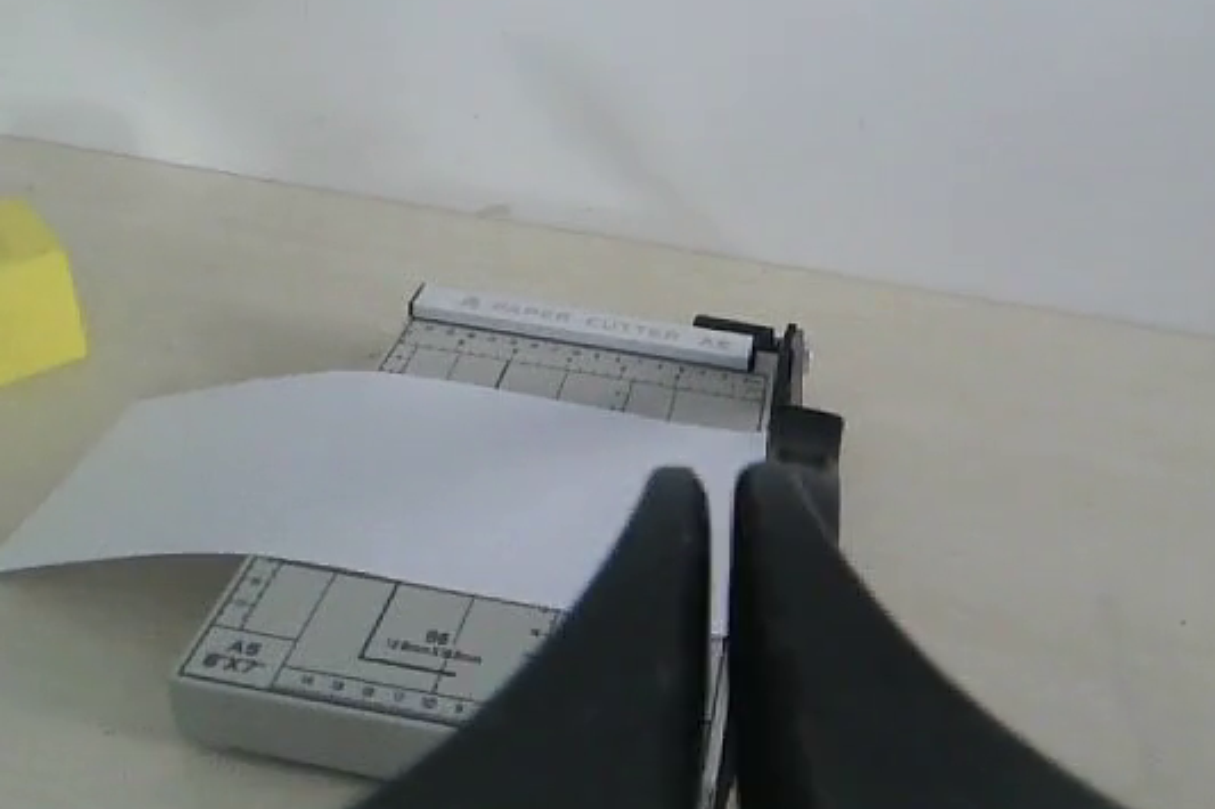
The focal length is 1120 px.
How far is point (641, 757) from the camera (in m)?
0.067
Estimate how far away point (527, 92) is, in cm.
61.0
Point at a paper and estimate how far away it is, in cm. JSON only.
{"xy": [438, 484], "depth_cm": 42.6}
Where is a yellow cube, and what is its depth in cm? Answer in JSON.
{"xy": [42, 331], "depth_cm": 50.1}
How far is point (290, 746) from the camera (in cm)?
35.4
